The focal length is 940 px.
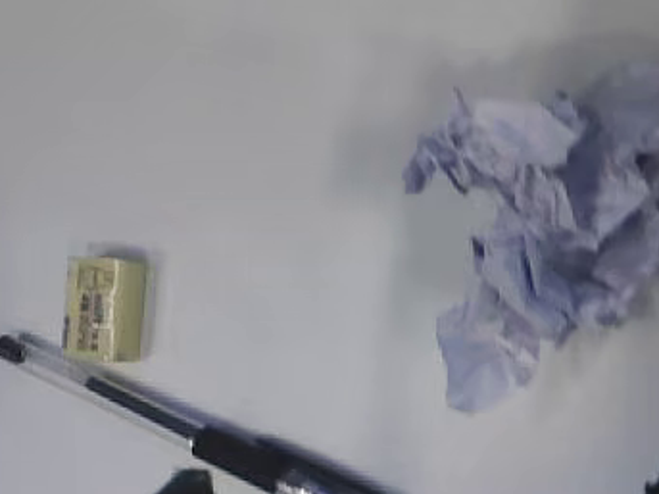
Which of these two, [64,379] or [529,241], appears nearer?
[529,241]

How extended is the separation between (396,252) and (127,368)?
3.95 inches

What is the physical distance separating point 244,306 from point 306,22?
3.57 inches

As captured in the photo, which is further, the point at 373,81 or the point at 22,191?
the point at 22,191

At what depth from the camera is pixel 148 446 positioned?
0.308 m

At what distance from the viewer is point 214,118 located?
312mm

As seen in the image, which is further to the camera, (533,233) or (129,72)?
(129,72)

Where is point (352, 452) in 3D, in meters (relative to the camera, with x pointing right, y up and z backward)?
(0.007, -0.060, -0.275)

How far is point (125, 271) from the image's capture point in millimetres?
308

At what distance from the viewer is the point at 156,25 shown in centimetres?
32.7

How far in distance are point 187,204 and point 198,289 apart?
0.028m

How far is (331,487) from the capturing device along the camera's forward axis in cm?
26.8

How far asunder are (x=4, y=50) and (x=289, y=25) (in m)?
0.113

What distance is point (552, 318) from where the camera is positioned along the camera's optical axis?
215 mm

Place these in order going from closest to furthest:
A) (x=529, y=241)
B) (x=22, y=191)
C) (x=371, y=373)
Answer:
(x=529, y=241) < (x=371, y=373) < (x=22, y=191)

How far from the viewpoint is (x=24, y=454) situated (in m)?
0.329

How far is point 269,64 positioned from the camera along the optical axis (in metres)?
0.305

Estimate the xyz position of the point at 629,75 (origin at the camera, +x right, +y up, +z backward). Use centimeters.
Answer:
(7.3, 4.2, -22.6)

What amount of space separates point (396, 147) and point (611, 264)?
3.24 inches

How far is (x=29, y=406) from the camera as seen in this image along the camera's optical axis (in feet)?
1.085

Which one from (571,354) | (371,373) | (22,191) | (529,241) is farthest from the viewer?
(22,191)

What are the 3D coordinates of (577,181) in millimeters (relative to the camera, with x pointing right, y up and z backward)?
(57, 15, -214)

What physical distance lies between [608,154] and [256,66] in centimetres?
13.4
